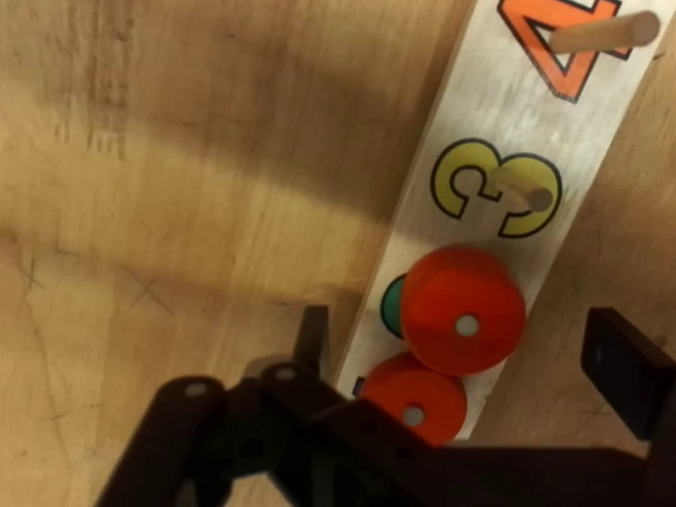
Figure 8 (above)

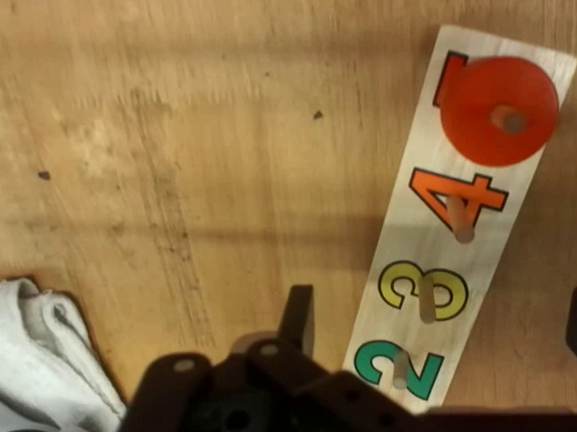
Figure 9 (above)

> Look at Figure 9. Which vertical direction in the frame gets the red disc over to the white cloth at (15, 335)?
Down.
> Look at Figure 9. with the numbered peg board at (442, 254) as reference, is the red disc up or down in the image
Up.
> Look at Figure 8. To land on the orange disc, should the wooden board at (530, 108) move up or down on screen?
Down.
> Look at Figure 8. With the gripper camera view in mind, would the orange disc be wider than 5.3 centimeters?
Nope.
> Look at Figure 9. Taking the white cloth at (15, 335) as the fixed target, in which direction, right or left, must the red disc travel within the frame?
Left.
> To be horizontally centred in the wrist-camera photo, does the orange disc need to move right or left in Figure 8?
Left.
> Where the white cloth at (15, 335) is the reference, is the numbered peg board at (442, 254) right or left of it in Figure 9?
Right.
